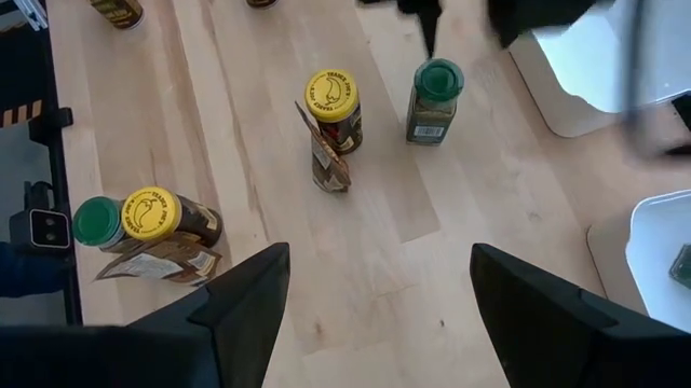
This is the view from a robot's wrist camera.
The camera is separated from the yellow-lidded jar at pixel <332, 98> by 12.4 inches.
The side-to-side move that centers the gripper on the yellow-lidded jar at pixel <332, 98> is 1.0 inches to the left.
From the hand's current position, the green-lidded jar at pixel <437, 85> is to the right.
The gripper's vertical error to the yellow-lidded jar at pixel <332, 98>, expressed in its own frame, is 1.1 inches up.
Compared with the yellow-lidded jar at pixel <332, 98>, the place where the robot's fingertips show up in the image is lower.
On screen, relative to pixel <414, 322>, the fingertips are higher.
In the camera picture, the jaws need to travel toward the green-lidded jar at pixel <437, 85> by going up.
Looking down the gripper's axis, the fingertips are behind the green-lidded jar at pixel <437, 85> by 8.9 inches.
